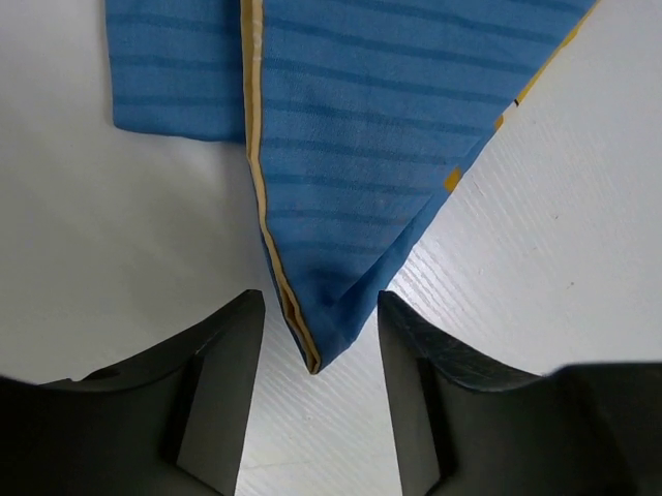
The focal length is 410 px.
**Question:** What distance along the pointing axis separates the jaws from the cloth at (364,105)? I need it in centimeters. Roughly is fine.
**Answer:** 3

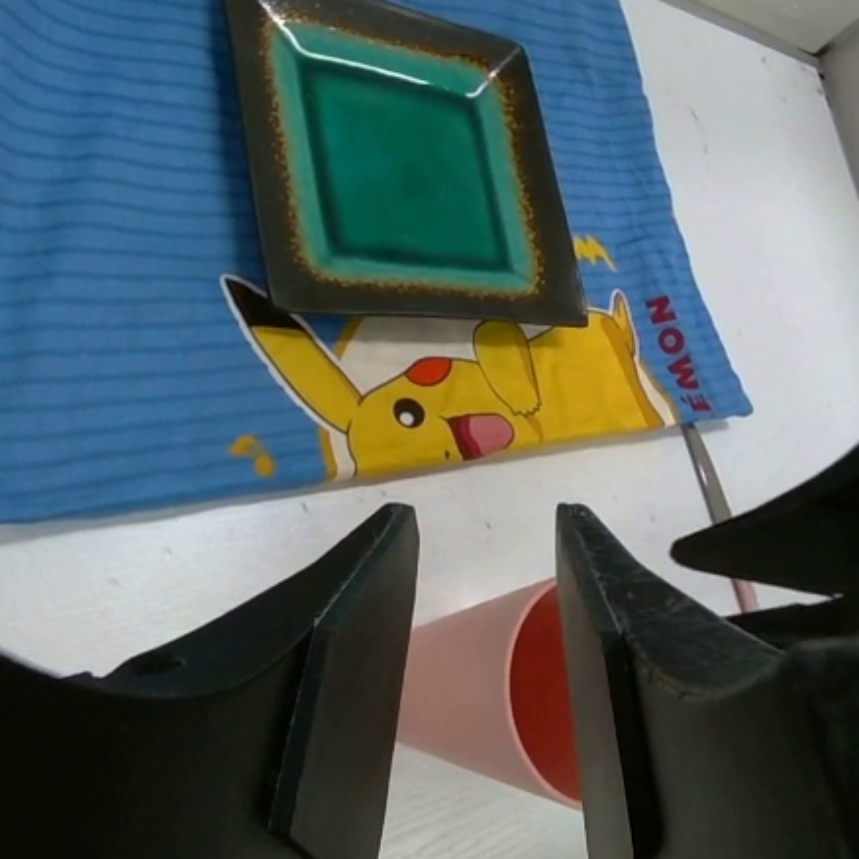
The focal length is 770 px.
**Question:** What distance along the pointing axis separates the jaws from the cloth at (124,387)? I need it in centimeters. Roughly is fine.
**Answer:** 14

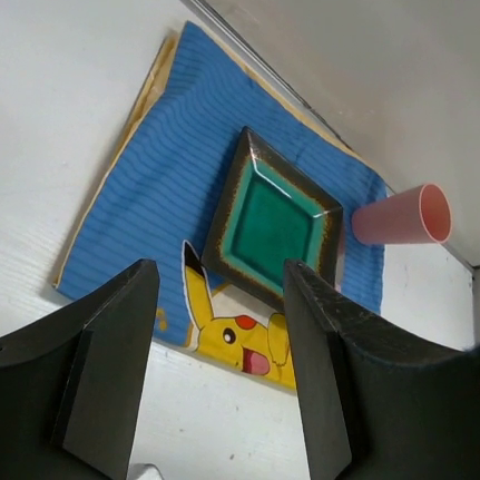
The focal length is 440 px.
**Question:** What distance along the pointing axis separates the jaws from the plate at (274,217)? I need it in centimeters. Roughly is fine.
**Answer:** 28

